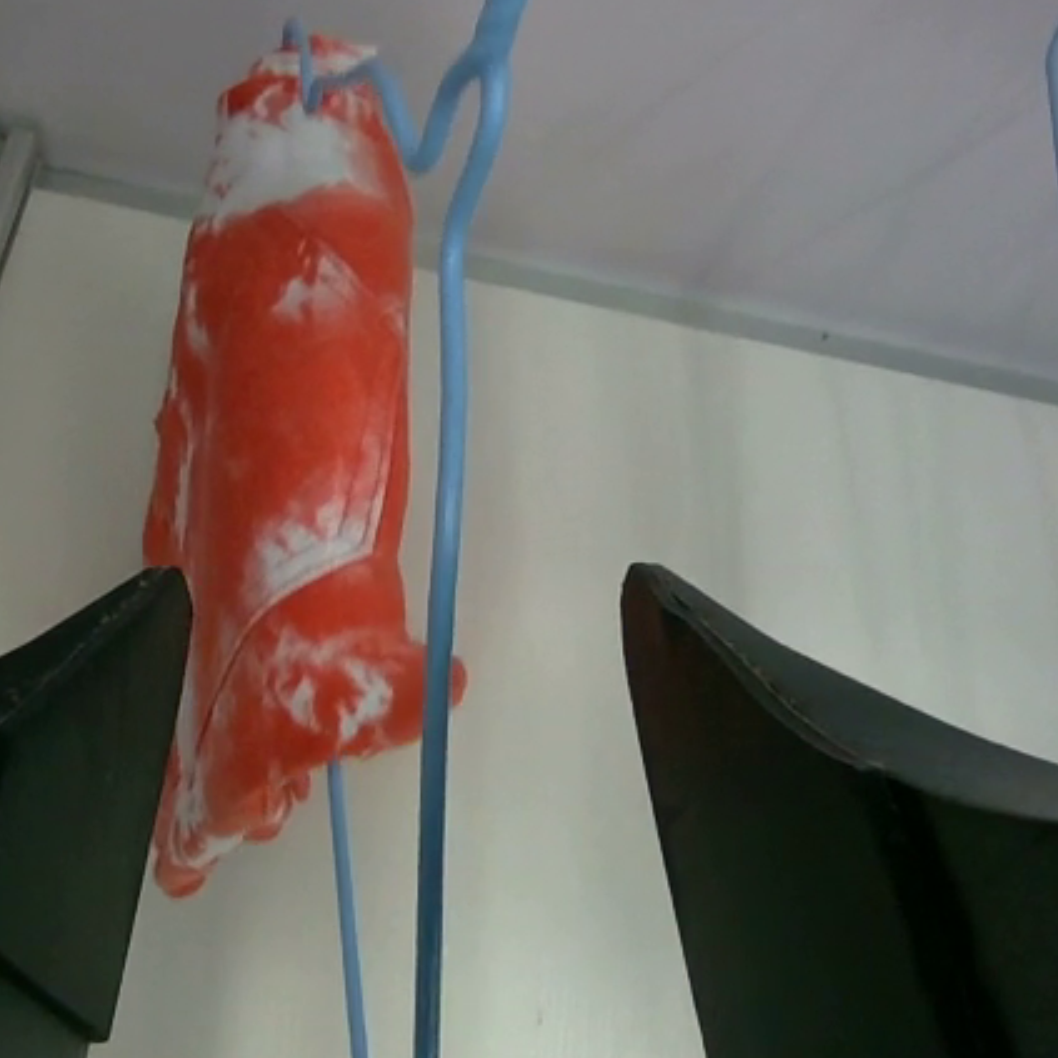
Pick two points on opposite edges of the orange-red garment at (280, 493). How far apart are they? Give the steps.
Real size ~ 23.8 cm
Endpoints: (271, 56), (288, 813)
Size in pixels = sqrt((288 - 271)**2 + (813 - 56)**2) = 757 px
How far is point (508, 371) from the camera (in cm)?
62.7
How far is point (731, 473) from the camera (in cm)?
62.7
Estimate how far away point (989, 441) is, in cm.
68.2
